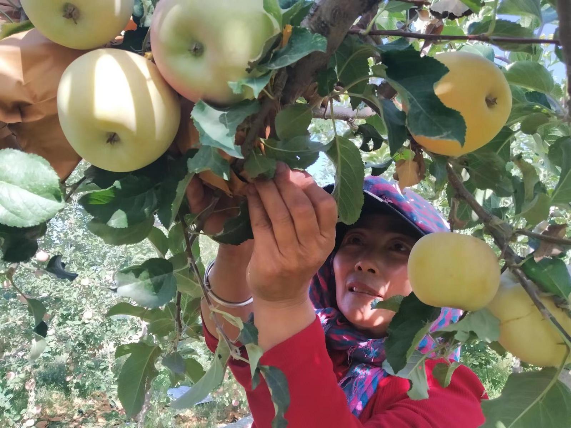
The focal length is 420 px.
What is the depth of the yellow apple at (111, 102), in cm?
40.7
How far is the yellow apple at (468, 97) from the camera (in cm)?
48.7
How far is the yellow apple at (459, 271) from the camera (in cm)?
51.5
